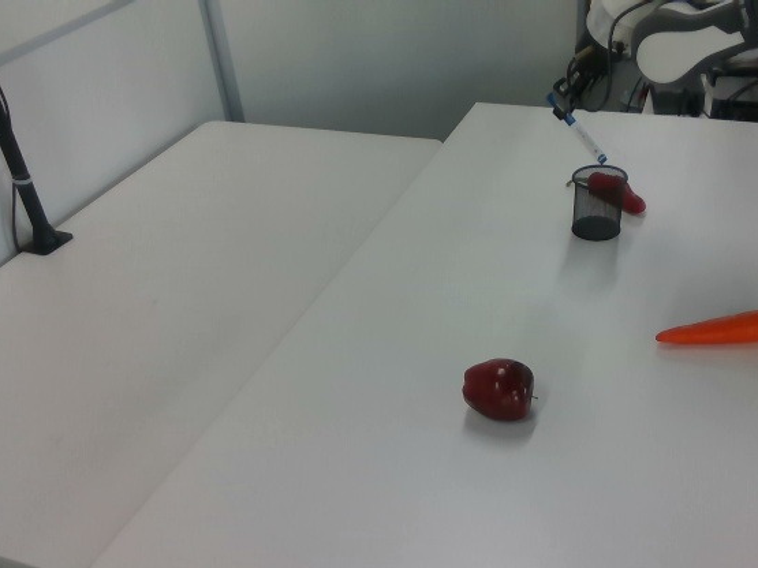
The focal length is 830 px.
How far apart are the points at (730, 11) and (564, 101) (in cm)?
34.0
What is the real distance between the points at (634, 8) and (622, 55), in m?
0.092
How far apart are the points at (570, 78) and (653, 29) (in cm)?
22.6
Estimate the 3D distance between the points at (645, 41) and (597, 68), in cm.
18.2
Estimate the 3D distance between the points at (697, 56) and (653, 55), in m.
0.053
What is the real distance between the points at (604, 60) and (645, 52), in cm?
16.5
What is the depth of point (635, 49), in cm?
106.9
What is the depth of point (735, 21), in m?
0.977
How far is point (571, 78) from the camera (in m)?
1.249
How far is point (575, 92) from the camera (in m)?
1.290
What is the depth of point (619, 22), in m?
1.139
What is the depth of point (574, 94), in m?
1.295
